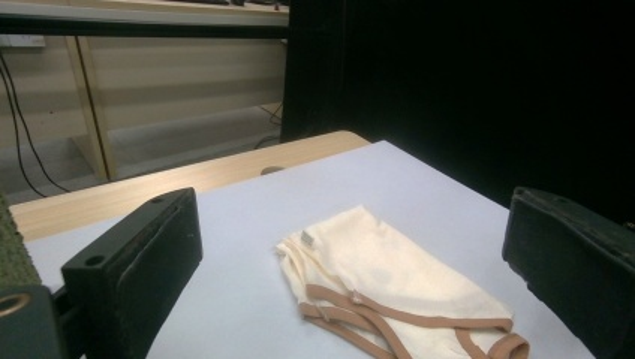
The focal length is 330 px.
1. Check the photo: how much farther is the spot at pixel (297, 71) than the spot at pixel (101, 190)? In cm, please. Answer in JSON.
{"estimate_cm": 93.8}
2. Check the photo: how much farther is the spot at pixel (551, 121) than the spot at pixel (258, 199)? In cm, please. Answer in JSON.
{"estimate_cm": 37.3}
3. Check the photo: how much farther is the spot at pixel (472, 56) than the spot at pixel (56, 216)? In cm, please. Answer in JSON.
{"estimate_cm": 57.8}
